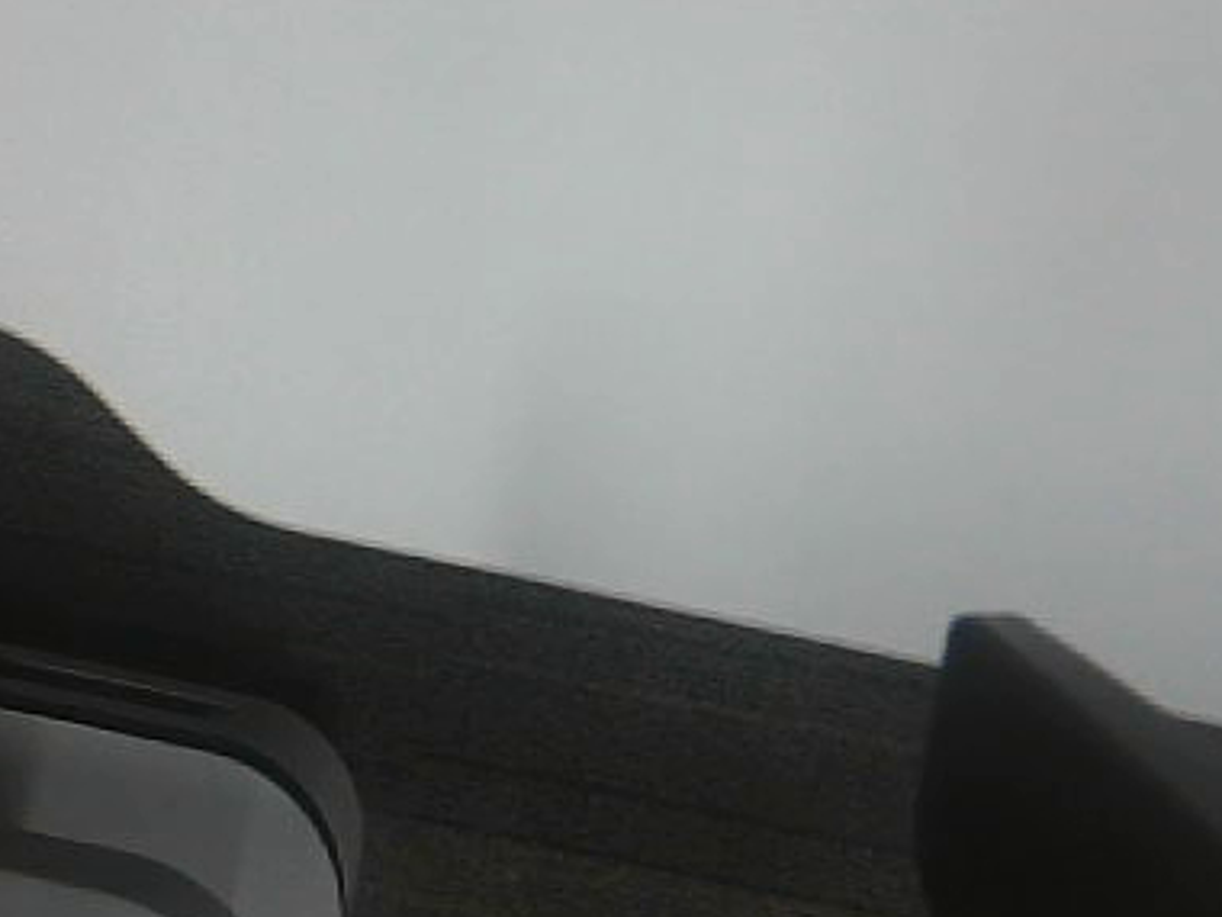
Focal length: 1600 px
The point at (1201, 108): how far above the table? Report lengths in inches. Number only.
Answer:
0.0
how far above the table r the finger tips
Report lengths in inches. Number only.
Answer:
6.1
